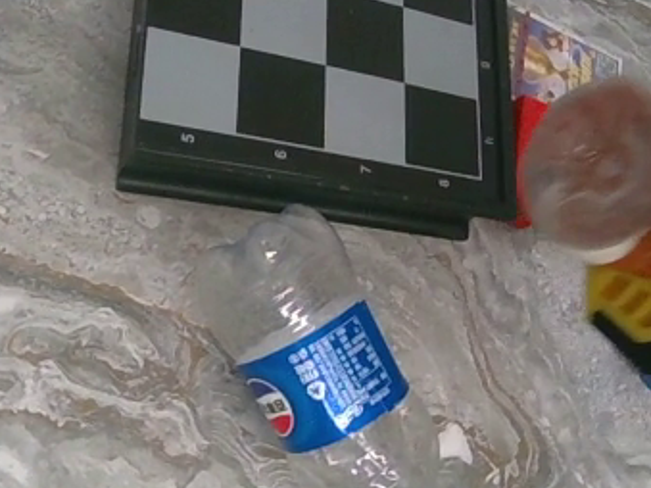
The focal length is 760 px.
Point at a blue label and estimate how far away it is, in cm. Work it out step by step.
Position in the image: (337, 377)
Edges: (265, 415), (388, 351)
Apparent span = √((388 − 265)² + (415 − 351)²) = 139 px
Real span ≈ 5.5 cm
Depth = focal length × real span ÷ apparent span = 760 × 5.5 ÷ 139 = 30.1 cm
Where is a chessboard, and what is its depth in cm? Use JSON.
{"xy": [319, 45], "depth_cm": 33.4}
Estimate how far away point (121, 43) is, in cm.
34.3
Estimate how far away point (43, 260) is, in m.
0.309
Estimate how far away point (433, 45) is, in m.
0.358
